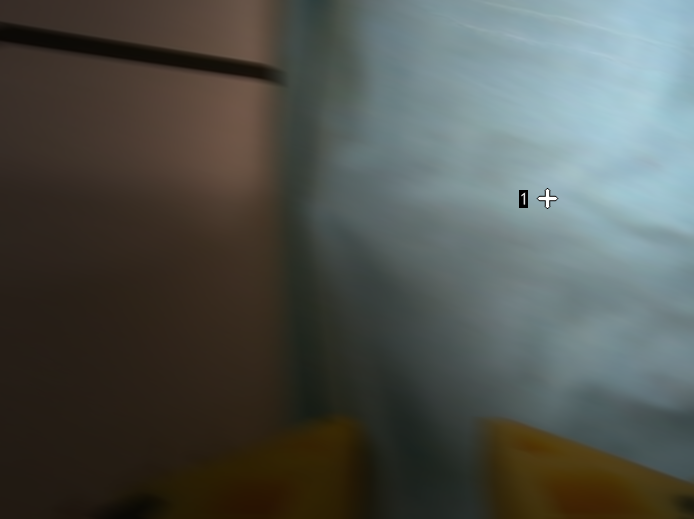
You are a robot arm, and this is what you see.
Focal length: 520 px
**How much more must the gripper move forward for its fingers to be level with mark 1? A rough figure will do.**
5 cm

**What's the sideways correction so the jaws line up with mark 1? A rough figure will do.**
3 cm to the right

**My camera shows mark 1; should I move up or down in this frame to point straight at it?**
up

